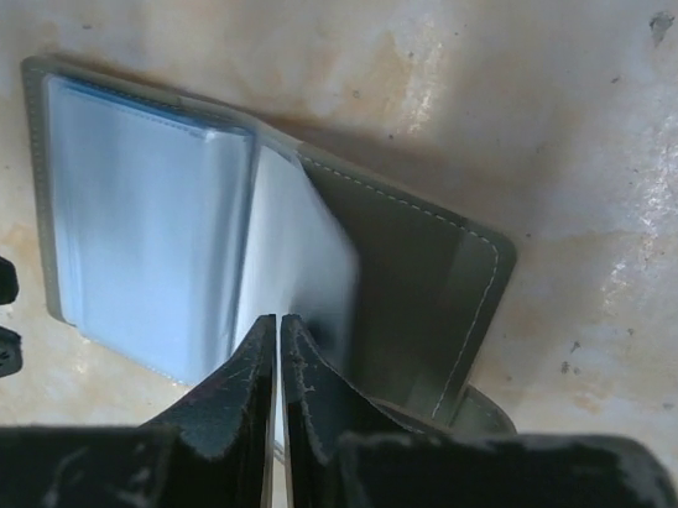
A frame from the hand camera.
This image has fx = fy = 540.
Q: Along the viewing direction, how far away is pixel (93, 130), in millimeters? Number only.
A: 155
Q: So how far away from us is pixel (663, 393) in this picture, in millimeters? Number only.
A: 140
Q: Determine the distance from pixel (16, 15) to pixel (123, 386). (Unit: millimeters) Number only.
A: 146
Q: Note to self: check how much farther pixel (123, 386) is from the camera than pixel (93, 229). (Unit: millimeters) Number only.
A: 48
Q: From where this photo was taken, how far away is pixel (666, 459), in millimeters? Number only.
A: 148
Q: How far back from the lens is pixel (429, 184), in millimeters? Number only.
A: 138
